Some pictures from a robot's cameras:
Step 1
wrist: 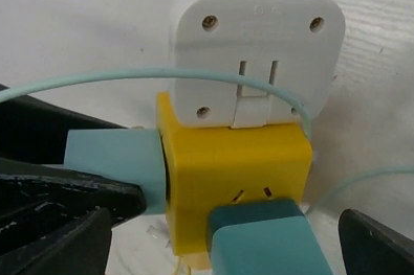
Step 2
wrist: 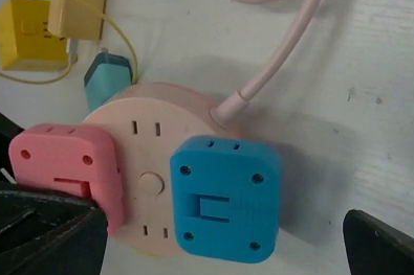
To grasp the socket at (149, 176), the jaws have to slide left.
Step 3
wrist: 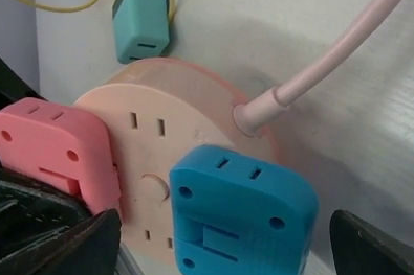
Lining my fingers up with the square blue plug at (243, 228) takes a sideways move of 0.7 centimetres right.
